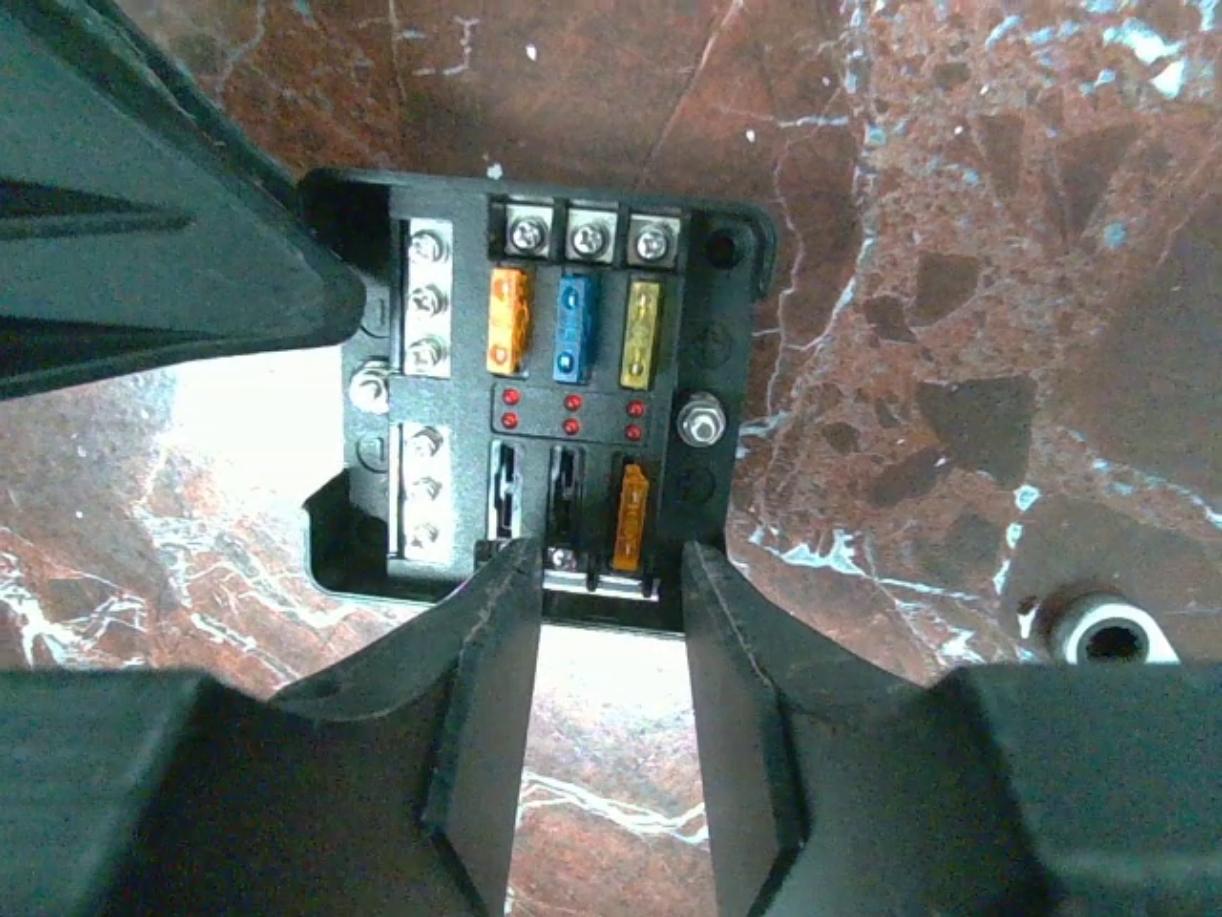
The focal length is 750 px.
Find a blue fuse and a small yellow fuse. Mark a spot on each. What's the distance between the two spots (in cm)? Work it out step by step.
Blue fuse: at (579, 287), depth ≈ 13.6 cm
Small yellow fuse: at (510, 285), depth ≈ 13.8 cm
Difference in the image plane ≈ 1.3 cm
Depth difference = 13.8 - 13.6 = 0.2 cm
Total distance = √(difference in the image plane² + depth difference²) = √(1.3² + 0.2²) = 1.3 cm
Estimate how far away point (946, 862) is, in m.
0.029
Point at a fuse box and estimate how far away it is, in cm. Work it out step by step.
Pixel: (545, 363)
Opposite edges: (347, 384), (738, 421)
Span in pixels = √((738 - 347)² + (421 - 384)²) = 393 px
Real span ≈ 8.1 cm
Distance from the camera = focal length · real span / span in pixels = 750 · 8.1 / 393 = 15.5 cm
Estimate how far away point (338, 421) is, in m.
0.179
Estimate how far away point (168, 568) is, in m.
0.194
